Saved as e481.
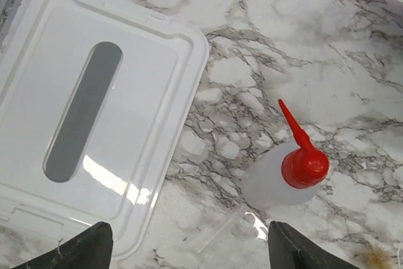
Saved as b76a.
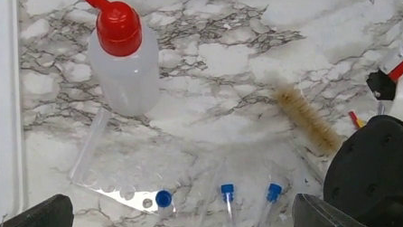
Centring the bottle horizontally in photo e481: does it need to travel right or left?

left

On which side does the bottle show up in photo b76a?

left

